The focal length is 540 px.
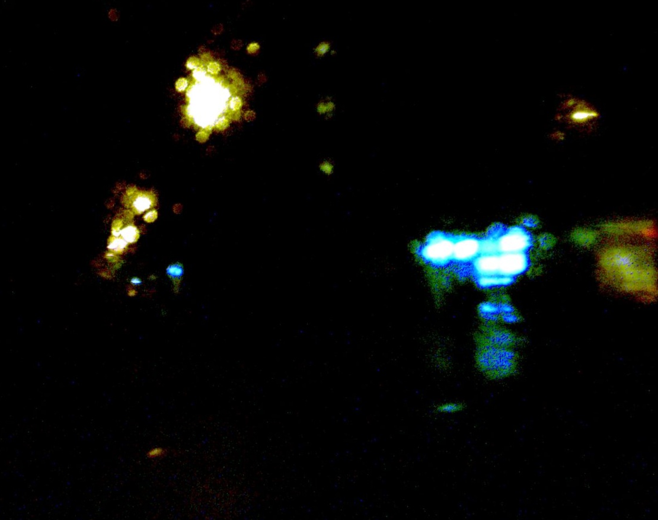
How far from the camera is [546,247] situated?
17.8 meters

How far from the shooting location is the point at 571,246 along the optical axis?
1754cm

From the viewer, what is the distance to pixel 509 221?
19257 mm

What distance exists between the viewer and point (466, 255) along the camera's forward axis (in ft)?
65.7

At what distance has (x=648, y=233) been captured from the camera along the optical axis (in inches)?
594

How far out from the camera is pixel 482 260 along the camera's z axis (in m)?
20.3

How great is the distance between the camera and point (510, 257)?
63.1 ft
